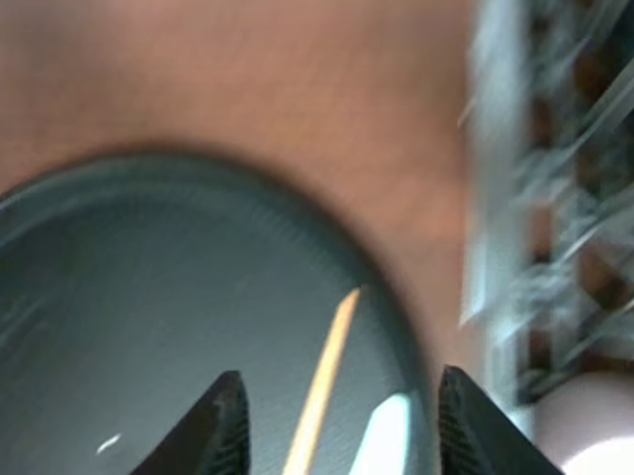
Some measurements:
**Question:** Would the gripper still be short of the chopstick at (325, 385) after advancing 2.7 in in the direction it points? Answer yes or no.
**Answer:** Yes

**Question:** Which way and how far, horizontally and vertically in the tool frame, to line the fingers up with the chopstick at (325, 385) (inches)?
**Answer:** 0.6 in to the left, 5.1 in down

